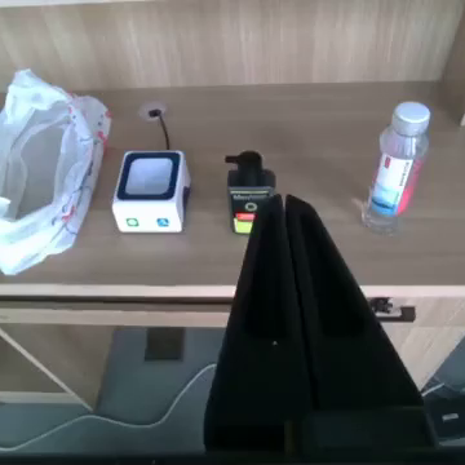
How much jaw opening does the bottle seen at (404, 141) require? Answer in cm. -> 4.9 centimeters
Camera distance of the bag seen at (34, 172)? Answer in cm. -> 71.6 centimeters
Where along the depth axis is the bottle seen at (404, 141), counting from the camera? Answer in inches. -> 20.0 inches
